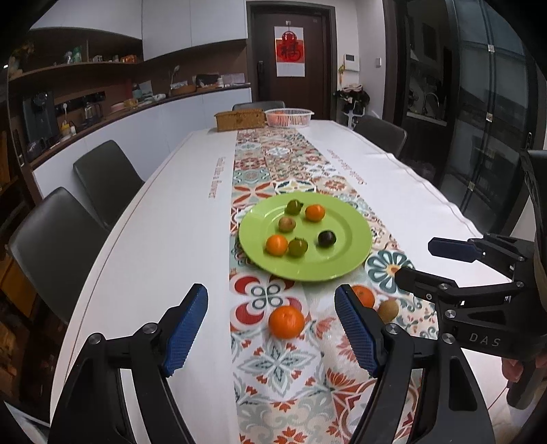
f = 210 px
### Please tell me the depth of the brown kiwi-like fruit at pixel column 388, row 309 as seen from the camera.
around 21.3 cm

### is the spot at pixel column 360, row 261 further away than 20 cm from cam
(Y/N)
Y

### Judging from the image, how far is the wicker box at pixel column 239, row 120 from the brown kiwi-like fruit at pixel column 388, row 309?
around 106.0 cm

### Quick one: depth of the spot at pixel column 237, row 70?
around 166.8 cm

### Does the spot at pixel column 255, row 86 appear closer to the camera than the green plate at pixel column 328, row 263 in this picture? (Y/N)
N

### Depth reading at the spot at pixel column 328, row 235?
around 31.4 cm

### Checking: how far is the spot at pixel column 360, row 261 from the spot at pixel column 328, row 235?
around 6.6 cm

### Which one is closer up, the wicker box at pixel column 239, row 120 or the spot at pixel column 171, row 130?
the wicker box at pixel column 239, row 120

